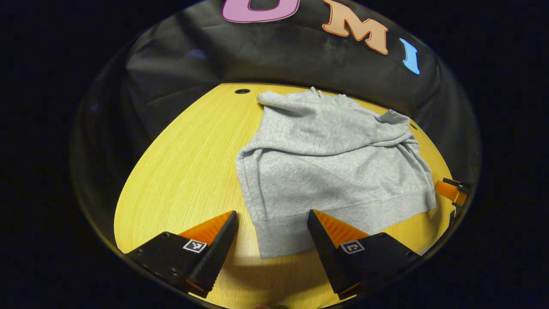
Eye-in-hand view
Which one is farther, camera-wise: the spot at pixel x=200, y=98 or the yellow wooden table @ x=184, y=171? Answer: the spot at pixel x=200, y=98
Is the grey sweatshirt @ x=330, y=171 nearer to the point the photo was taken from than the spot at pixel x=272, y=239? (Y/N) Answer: N
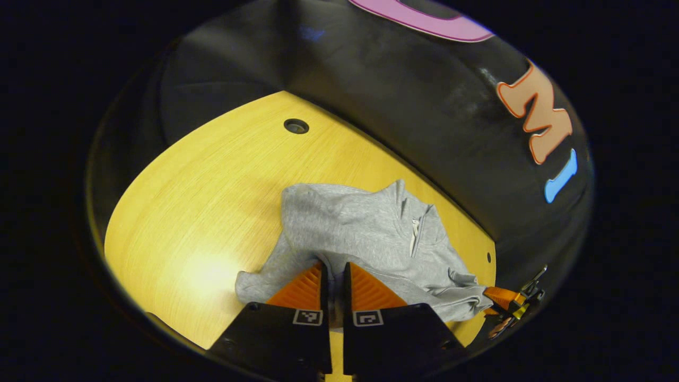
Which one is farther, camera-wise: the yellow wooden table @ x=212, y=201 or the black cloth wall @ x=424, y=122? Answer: the black cloth wall
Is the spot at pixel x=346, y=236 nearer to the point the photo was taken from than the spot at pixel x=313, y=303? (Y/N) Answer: N
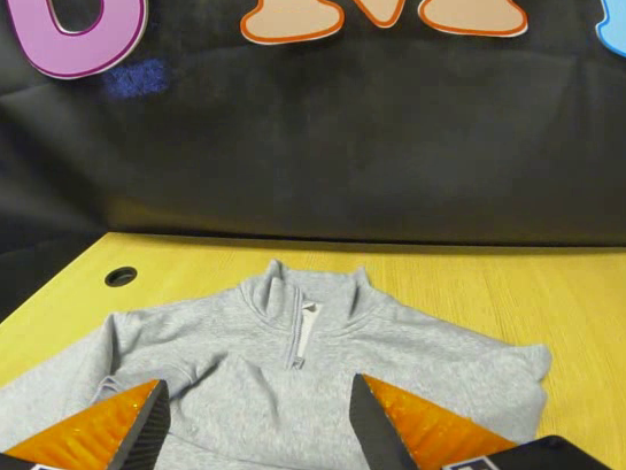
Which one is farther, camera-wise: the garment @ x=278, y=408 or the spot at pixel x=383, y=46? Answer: the spot at pixel x=383, y=46
